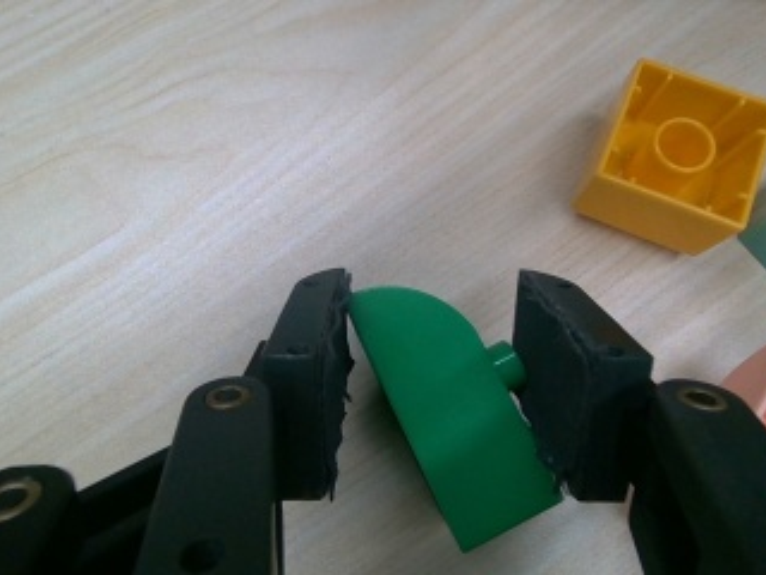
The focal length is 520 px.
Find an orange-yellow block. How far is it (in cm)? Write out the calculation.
Position in the image: (671, 183)
Opposite edges: (651, 241), (704, 80)
Size in the image = √((704 - 651)² + (241 - 80)²) = 169 px
Physical size ≈ 3.7 cm
Depth = focal length × physical size / size in the image = 520 × 3.7 / 169 = 11.4 cm
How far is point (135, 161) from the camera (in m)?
0.14
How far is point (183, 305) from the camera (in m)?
0.13
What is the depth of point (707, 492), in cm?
5.3
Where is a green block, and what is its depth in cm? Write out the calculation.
Position in the image: (470, 425)
Opposite edges: (403, 425), (522, 369)
Size in the image = √((522 - 403)² + (425 - 369)²) = 132 px
Physical size ≈ 2.4 cm
Depth = focal length × physical size / size in the image = 520 × 2.4 / 132 = 9.5 cm
